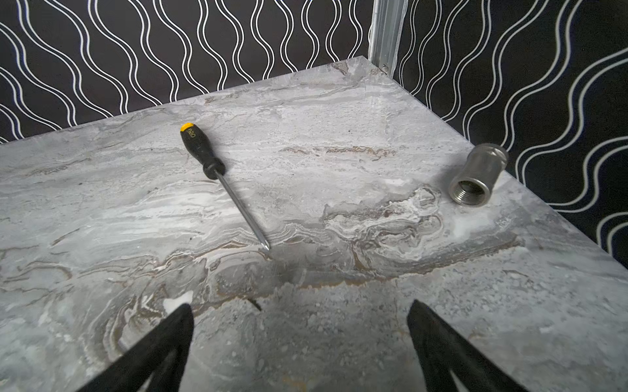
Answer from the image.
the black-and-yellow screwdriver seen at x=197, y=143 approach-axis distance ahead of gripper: 7.0 inches
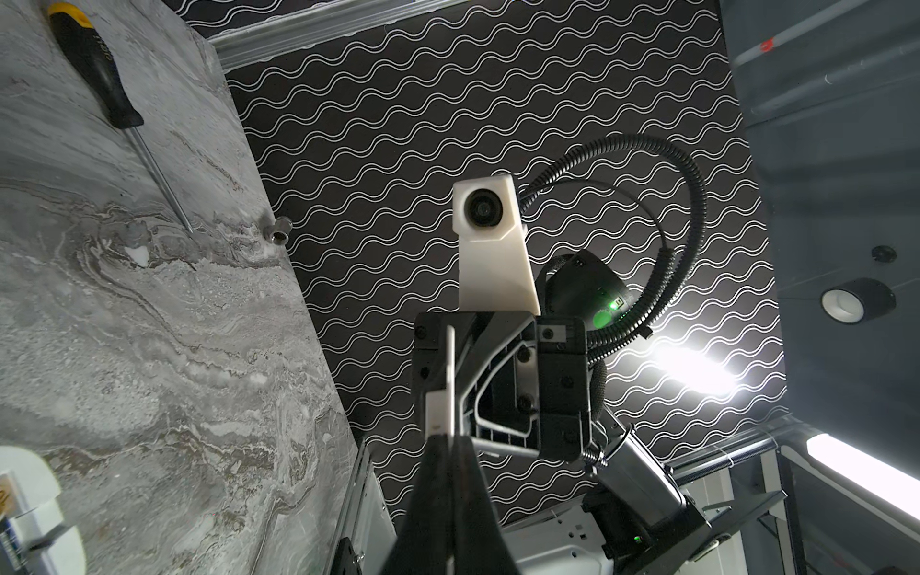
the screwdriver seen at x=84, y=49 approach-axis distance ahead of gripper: 9.7 inches
